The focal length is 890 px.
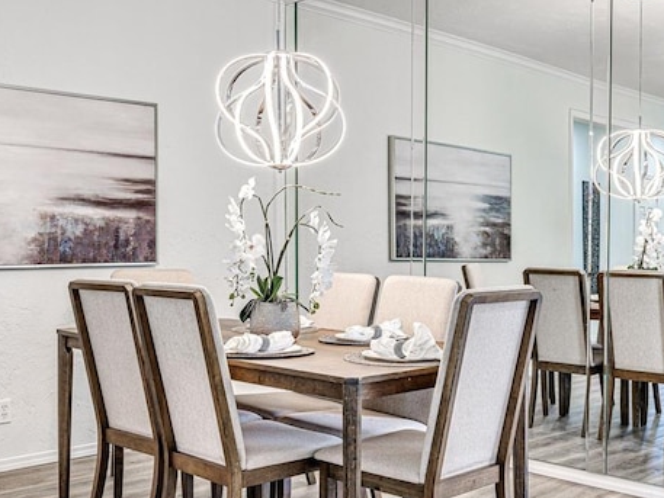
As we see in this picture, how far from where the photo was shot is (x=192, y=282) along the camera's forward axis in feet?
14.7

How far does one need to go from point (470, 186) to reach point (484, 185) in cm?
8

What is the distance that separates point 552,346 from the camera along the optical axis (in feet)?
13.4

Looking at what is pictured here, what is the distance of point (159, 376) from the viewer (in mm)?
2759

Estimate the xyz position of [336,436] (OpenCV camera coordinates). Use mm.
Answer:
(14, 619, 2921)

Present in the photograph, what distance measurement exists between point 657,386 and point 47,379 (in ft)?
9.26

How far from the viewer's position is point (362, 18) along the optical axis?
5.06 meters

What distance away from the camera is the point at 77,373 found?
14.9 ft

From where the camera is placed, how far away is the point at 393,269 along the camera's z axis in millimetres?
4879

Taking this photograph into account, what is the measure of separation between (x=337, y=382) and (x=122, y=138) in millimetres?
2562

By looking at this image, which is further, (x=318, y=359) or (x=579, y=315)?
(x=579, y=315)

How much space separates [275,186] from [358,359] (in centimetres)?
277

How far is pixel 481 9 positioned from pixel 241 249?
208 cm

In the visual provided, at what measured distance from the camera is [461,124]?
4.57 m

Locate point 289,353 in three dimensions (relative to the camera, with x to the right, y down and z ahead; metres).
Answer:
(-0.14, 0.34, 2.90)

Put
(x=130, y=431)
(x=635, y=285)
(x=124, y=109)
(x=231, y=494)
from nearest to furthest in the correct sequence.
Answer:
(x=231, y=494) → (x=130, y=431) → (x=635, y=285) → (x=124, y=109)

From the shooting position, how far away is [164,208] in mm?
4789

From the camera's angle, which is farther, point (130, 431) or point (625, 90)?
point (625, 90)

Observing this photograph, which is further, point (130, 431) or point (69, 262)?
point (69, 262)

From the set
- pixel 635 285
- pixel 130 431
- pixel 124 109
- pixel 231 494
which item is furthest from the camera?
pixel 124 109

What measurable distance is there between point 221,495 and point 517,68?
241 centimetres

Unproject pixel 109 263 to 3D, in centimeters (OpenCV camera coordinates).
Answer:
(-112, 7, 452)

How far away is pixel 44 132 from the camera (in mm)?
4269
